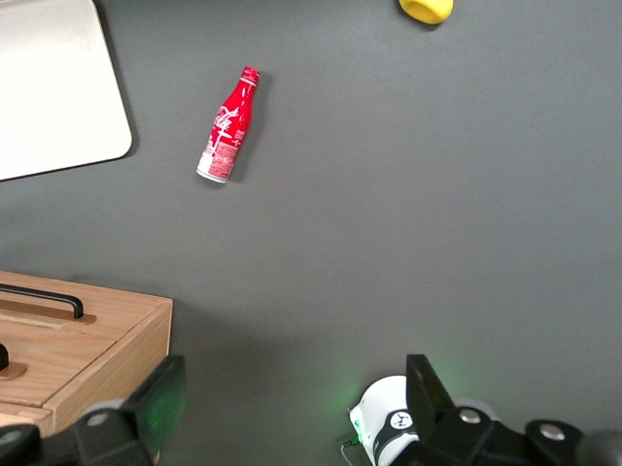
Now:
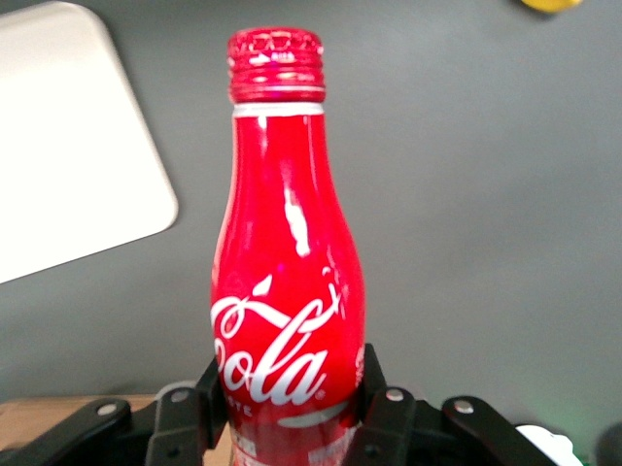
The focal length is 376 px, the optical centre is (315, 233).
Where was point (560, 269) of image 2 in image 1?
[440, 240]
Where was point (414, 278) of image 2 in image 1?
[311, 226]
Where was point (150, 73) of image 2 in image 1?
[126, 43]
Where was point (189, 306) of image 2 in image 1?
[134, 219]
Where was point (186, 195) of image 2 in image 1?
[140, 134]
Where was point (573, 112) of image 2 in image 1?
[455, 107]
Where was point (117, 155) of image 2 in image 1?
[97, 99]
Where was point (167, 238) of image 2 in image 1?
[125, 165]
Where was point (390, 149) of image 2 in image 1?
[297, 119]
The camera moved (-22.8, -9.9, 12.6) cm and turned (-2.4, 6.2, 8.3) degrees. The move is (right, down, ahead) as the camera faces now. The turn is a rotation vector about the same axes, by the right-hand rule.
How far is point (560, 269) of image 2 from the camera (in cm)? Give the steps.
Same point in image 1: (440, 240)
Lens distortion: small
Corrected for the turn = (440, 240) rotated by (2.4, -6.2, -8.3) degrees = (395, 210)
Shift in x = 395 − 560 = -165 px
Pixels from centre = 395 − 315 = 80 px
Depth = (focal length × move right − pixels from centre × move ahead) ÷ shift = (376 × (-22.8) − 80 × 12.6) ÷ (-165) = (-8572.8 − 1008) ÷ (-165) = -9580.8 ÷ (-165) = 58.1 cm
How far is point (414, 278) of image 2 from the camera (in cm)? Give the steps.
Same point in image 1: (311, 226)
Lens distortion: small
Corrected for the turn = (311, 226) rotated by (2.4, -6.2, -8.3) degrees = (268, 214)
Shift in x = 268 − 414 = -146 px
Pixels from centre = 268 − 315 = -47 px
Depth = (focal length × move right − pixels from centre × move ahead) ÷ shift = (376 × (-22.8) − (-47) × 12.6) ÷ (-146) = (-8572.8 − (-592.2)) ÷ (-146) = -7980.6 ÷ (-146) = 54.7 cm
